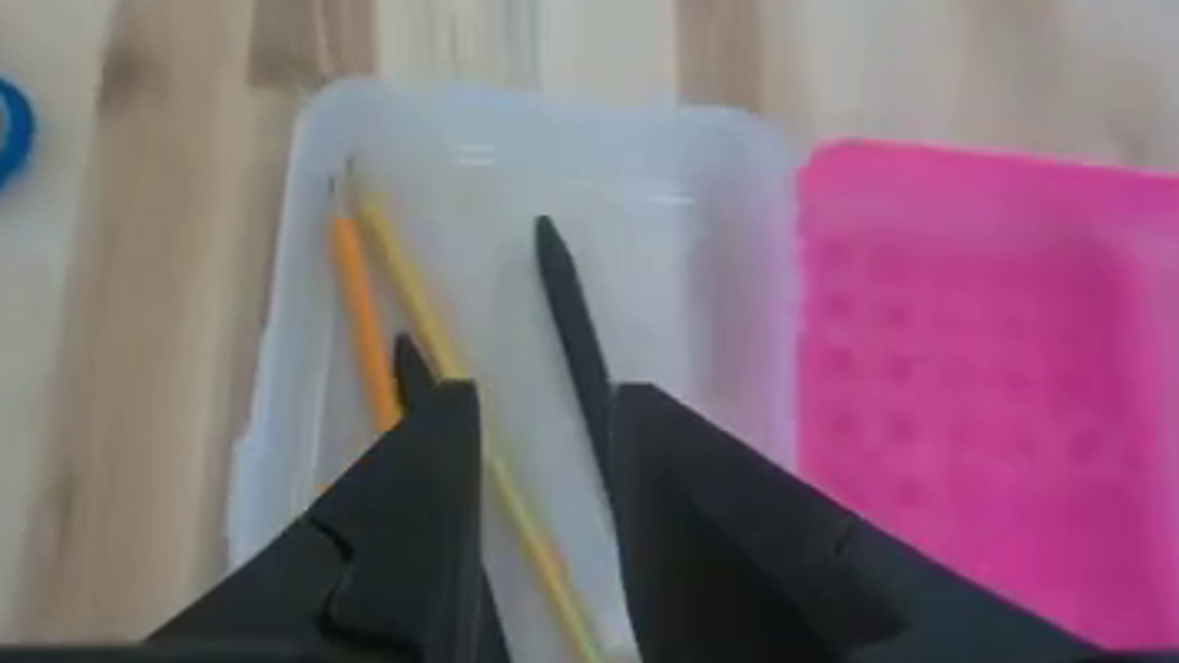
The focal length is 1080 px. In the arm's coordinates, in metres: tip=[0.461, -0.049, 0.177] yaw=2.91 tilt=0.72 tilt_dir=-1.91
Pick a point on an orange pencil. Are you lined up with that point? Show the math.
Orange pencil: pixel (369, 346)
Where the gripper would land if it went straight down: (419, 553)
Gap right in the image ≈ -0.015 m
Gap up in the image ≈ 0.054 m
Image right, in the arm's axes = (cos(yaw), sin(yaw)) = (cos(2.91), sin(2.91)) = (-0.973, 0.230)
Image up, in the arm's axes = (-sin(yaw), cos(yaw)) = (-0.230, -0.973)
Move = gap right * image right + gap up * image up = -0.015 * (-0.973, 0.230) + 0.054 * (-0.230, -0.973) = (0.002, -0.056) m
Goal = tip + move = (0.461, -0.049) + (0.002, -0.056) = (0.463, -0.105) m
Length of the move = sqrt(0.002^2 + (-0.056)^2) = 0.056 m
Lined up (within 0.02 m)? 0.056 >= 0.02, so no
